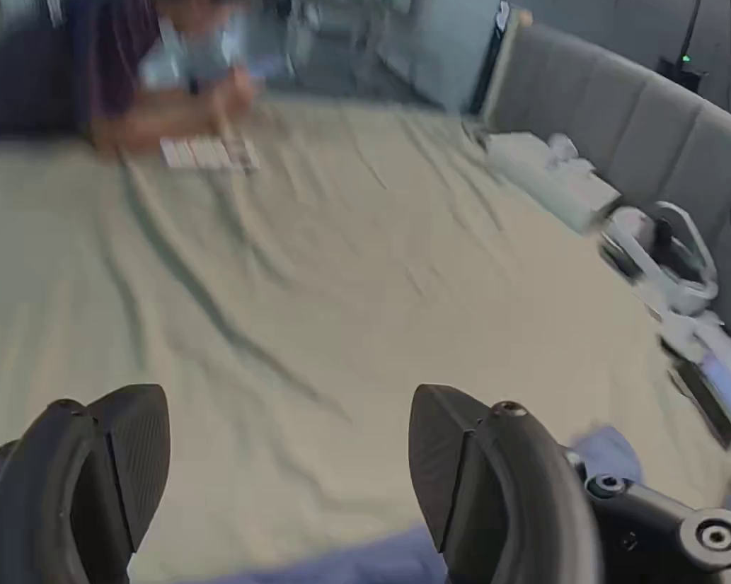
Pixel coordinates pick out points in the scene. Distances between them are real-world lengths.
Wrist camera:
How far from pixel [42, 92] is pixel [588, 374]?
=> around 88 cm
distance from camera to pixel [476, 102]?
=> around 267 cm
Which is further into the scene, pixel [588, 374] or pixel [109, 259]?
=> pixel [588, 374]
